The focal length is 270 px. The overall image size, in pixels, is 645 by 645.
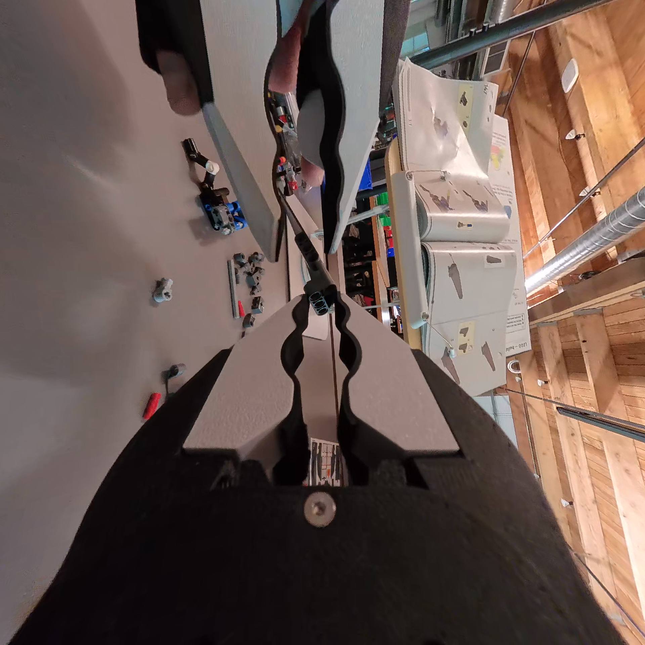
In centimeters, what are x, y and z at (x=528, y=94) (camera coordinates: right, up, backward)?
(334.1, 369.5, -438.0)

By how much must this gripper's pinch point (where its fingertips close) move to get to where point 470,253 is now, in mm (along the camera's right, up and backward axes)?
(214, 85, -240)

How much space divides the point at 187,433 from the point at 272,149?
0.105m

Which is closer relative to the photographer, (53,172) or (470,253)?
(53,172)

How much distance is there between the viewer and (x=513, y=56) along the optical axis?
15.063 ft

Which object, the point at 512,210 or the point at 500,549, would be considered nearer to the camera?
the point at 500,549

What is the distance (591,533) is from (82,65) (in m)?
7.106

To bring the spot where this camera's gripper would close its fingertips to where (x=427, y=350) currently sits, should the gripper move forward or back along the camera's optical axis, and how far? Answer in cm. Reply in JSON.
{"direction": "forward", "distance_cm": 23.5}

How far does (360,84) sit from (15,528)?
226 mm

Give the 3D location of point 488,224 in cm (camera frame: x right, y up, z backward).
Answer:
(25.5, 15.1, -41.6)

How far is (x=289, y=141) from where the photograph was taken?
39.5 cm

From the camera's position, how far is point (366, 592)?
4.0 cm

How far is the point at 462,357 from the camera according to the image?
424mm

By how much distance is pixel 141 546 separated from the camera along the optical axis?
45mm

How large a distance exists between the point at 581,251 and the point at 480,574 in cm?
387.5

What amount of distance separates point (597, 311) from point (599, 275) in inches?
88.15

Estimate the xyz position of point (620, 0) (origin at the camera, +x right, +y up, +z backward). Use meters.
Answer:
(3.175, 3.436, -2.885)

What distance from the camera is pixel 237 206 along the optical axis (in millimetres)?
243

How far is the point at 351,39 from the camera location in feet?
0.344

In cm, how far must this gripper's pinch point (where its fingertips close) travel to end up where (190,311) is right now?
11.4

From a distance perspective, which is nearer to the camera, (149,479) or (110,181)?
(149,479)

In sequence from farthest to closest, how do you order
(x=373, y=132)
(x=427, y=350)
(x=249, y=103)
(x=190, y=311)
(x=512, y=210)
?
1. (x=512, y=210)
2. (x=427, y=350)
3. (x=190, y=311)
4. (x=373, y=132)
5. (x=249, y=103)

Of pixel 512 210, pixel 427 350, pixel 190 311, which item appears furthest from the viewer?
pixel 512 210

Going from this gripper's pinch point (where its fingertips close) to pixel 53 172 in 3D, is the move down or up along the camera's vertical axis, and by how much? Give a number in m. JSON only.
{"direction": "up", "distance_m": 0.058}

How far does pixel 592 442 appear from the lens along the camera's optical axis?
168.81 inches

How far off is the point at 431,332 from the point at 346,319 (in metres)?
0.310

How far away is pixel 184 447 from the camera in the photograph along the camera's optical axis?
0.208 feet
